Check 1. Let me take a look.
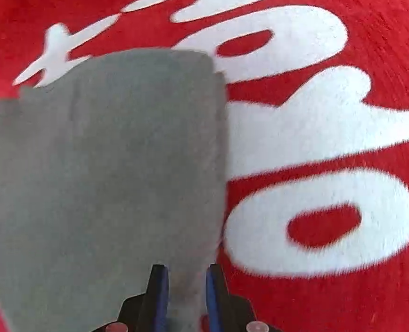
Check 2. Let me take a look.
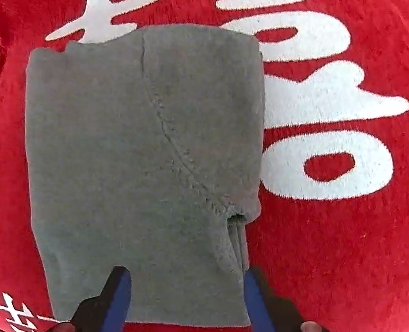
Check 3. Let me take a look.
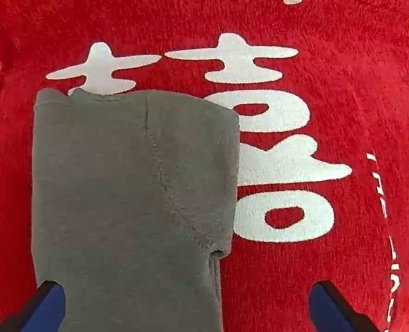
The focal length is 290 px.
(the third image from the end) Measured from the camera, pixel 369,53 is 0.182 m away.
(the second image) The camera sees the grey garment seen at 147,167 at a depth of 0.250 m.
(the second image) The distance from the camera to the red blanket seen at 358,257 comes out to 0.229 m.
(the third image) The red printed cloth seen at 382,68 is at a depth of 0.444 m.
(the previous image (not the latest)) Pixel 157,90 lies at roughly 0.256 m from the camera.
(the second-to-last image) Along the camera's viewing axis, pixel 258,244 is 0.253 m out.
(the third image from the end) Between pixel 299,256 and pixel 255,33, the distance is 0.170 m.
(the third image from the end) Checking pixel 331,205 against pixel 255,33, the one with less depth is pixel 331,205.
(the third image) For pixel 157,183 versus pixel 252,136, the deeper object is pixel 252,136.
